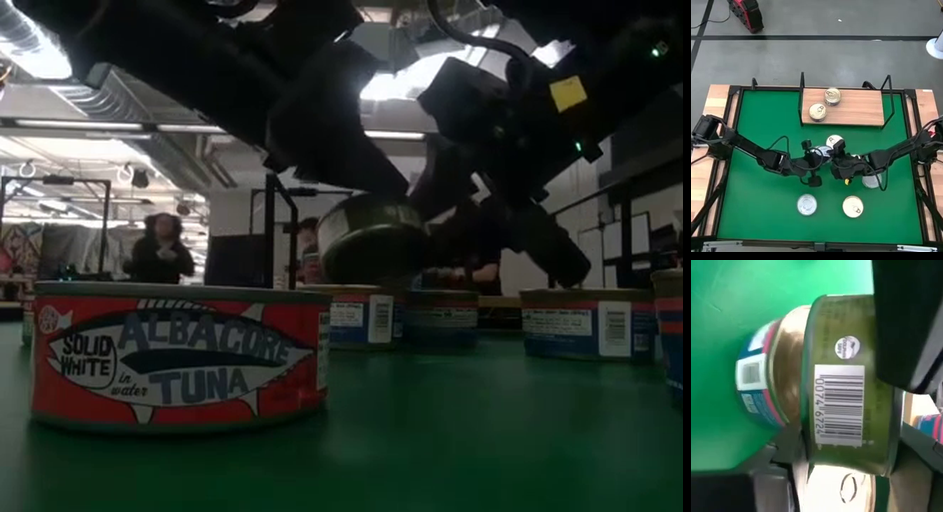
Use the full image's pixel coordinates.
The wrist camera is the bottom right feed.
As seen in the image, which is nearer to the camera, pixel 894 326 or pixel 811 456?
pixel 894 326

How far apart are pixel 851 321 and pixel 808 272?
153mm

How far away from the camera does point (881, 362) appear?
72mm

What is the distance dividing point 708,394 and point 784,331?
0.061 m

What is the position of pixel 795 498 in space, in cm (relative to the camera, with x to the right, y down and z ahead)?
(-0.7, 3.6, 7.3)

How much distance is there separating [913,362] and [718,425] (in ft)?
0.388

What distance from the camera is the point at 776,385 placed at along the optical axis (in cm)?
11.3

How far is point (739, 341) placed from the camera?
5.95 inches

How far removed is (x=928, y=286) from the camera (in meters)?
0.055

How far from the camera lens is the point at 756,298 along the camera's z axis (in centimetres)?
16.4

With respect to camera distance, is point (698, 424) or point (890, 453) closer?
point (890, 453)

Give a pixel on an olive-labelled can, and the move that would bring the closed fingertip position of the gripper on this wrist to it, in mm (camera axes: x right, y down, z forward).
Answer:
(848,386), offset (-1, -18, -31)

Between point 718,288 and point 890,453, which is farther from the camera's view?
point 718,288

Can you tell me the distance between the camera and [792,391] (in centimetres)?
11.0

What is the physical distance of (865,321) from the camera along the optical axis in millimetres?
79

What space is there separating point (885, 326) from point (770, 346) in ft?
0.208

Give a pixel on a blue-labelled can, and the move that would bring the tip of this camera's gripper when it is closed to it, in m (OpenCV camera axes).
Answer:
(753, 379), offset (-0.046, -0.022, 0.014)

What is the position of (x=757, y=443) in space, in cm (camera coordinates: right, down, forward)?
(-4.1, 3.9, 15.7)

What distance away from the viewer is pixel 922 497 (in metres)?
0.064
